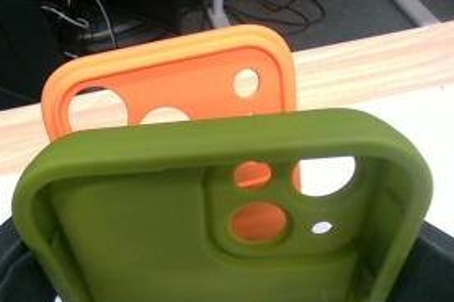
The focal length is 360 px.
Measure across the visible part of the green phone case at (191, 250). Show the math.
Physical span ~ 7.6 cm
Edges: (33, 250), (409, 250)
Span in pixels = 409 - 33 = 376 px
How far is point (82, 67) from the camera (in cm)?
9.9
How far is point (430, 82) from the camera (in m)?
0.30
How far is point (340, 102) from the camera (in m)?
0.30
